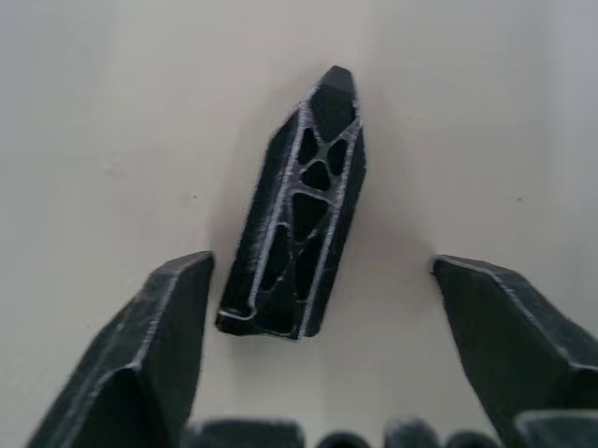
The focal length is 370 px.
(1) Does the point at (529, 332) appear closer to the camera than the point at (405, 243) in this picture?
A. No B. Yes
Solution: B
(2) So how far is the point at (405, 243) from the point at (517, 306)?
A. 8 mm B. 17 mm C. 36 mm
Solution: C
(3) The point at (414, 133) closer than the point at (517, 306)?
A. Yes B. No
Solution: B
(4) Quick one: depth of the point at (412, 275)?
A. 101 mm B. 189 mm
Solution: A
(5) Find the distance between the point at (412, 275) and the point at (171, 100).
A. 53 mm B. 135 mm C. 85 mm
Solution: C
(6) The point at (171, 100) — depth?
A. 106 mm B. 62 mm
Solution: A
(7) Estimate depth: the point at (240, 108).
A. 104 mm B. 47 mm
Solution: A
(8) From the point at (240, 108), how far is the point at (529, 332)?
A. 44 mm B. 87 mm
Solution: B
